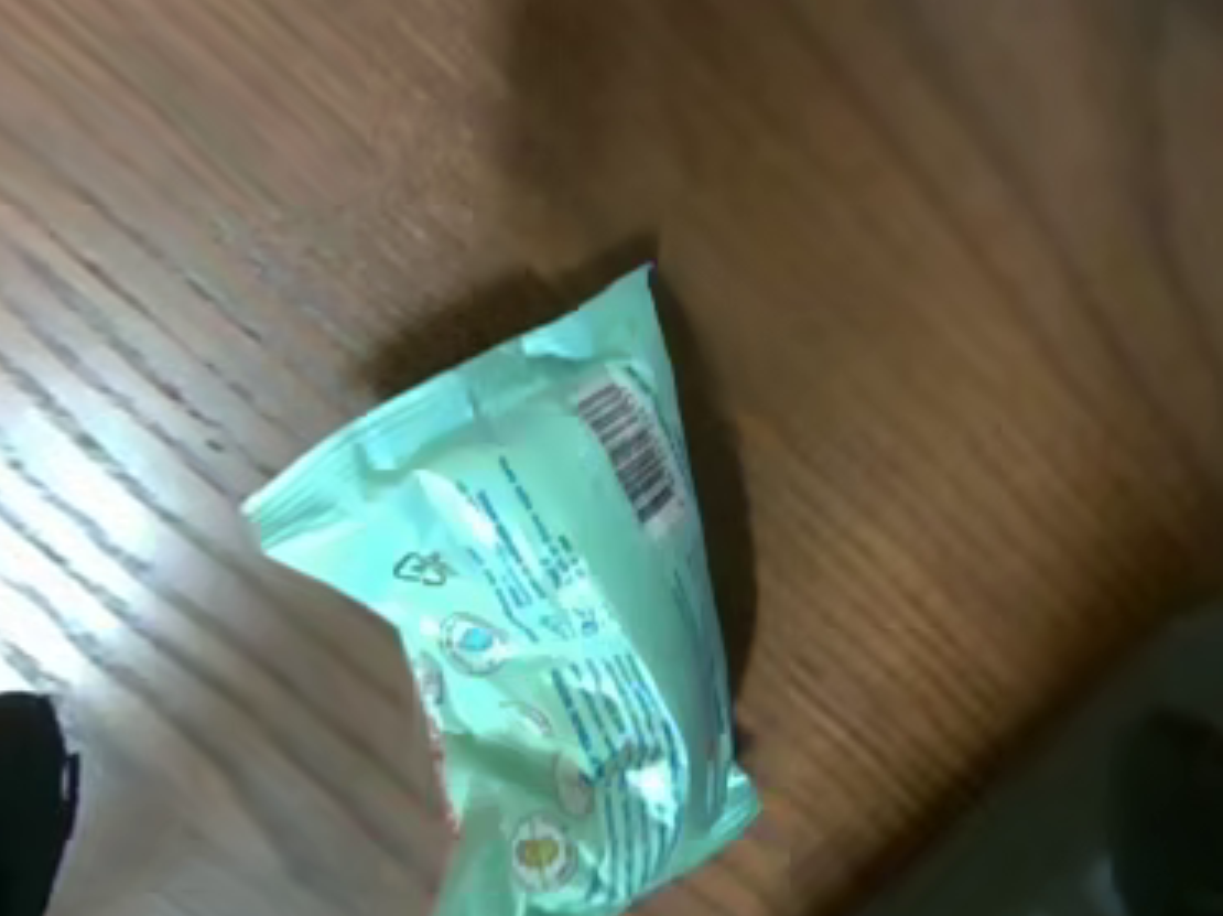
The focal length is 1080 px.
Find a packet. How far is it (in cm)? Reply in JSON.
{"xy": [487, 510], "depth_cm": 17.8}
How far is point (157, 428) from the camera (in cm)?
20.8
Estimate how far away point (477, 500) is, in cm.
17.8
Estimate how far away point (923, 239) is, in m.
0.22
